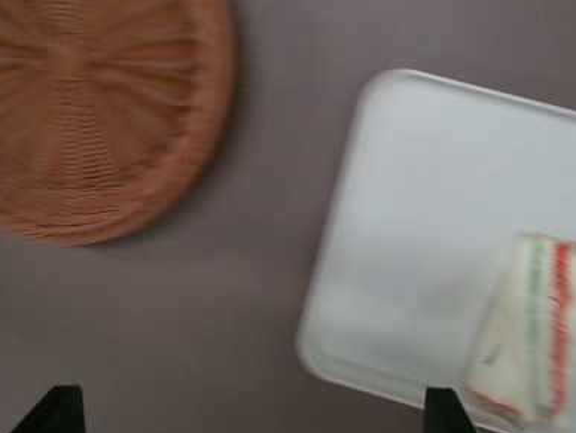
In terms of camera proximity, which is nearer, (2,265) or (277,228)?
(277,228)

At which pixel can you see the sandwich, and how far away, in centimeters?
(535, 332), 45.8 centimeters

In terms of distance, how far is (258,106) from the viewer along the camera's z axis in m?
0.47

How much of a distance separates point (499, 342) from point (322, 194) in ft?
0.62

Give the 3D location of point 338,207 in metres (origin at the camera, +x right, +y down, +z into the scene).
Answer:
(0.042, -0.007, 0.472)

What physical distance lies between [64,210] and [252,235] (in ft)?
0.52

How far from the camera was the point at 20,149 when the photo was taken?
50.5cm

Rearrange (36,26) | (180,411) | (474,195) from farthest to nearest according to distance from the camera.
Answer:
(180,411) > (36,26) > (474,195)

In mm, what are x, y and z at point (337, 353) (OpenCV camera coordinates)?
(42, 117, 495)

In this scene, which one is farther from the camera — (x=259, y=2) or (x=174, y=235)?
(x=174, y=235)

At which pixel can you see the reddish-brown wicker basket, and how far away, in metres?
(61, 45), 0.482 metres

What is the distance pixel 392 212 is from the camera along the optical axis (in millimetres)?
465

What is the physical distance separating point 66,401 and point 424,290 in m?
0.37

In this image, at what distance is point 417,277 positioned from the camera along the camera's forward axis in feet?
1.54

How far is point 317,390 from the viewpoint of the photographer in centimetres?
50.6

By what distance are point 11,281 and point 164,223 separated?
0.17 meters

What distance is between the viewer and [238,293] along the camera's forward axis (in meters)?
0.50

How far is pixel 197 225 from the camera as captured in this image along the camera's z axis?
0.50 metres

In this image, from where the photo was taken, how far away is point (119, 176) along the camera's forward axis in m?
0.49
